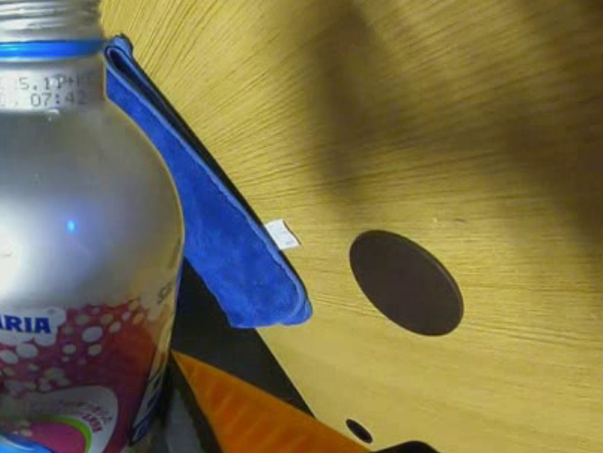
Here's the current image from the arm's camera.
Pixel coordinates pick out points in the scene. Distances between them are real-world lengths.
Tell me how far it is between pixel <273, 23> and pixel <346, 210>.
13.7 cm
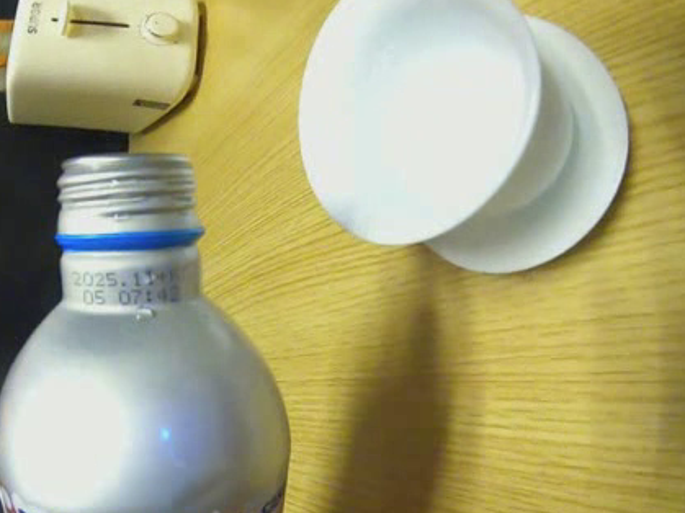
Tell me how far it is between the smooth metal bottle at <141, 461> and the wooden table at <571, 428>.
11.4 cm
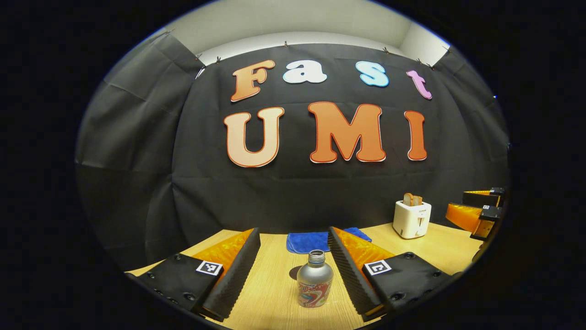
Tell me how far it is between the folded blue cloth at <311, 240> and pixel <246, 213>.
32.5 cm
